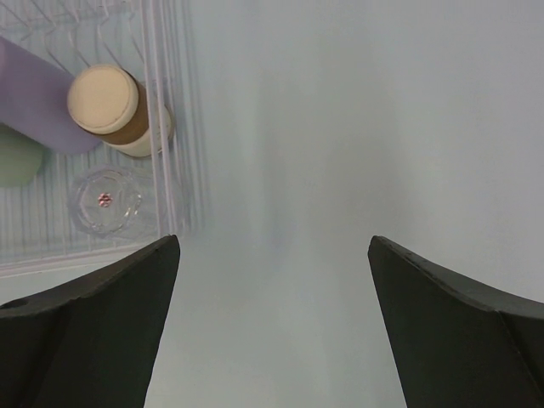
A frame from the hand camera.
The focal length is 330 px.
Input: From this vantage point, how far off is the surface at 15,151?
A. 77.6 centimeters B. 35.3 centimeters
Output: B.
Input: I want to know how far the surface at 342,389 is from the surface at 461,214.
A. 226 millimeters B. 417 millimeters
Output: A.
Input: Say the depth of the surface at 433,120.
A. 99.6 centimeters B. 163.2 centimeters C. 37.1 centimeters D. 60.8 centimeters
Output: C.
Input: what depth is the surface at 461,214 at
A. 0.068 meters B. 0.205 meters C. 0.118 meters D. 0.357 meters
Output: D.
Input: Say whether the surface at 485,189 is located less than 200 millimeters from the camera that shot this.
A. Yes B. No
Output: B.
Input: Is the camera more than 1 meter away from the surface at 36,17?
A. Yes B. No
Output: B.
